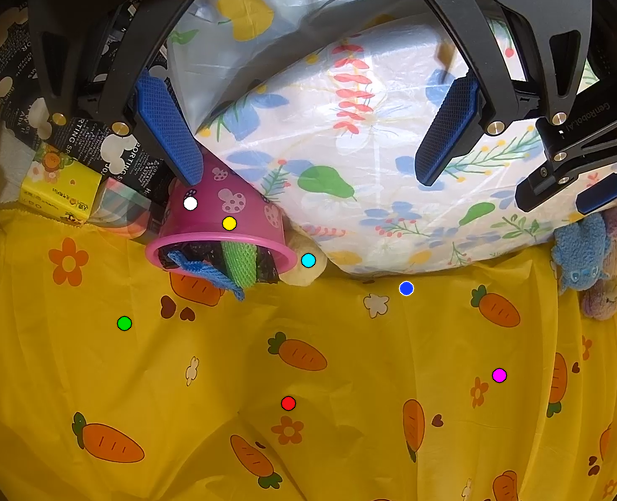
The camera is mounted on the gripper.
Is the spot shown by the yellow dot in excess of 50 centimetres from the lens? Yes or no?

no

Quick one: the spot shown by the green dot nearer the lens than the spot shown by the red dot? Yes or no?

yes

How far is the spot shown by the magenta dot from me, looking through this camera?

48.3 centimetres.

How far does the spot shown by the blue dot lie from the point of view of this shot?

Approximately 60.8 centimetres.

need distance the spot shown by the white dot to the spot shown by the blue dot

About 52.0 centimetres apart.

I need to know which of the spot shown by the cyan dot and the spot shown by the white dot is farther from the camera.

The spot shown by the cyan dot is further away.

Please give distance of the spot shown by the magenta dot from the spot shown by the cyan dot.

60.1 centimetres

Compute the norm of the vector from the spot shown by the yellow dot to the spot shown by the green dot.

32.3 centimetres

